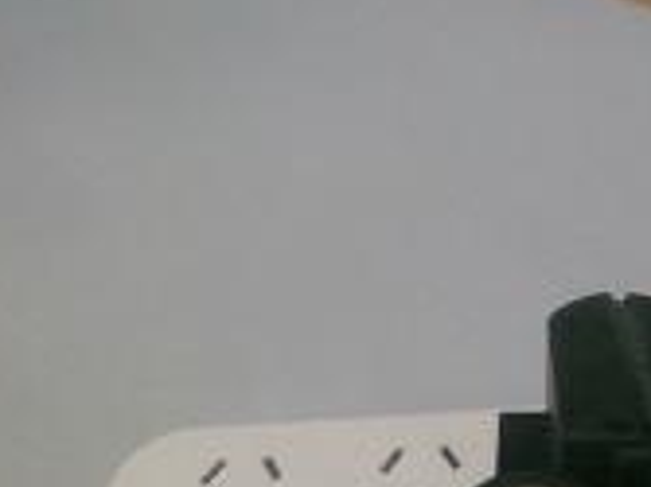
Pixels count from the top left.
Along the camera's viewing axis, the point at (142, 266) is 33.0 cm out.
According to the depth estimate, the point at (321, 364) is 27.5 cm from the camera.
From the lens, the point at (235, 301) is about 30.7 cm away.
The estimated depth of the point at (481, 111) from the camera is 38.5 cm.
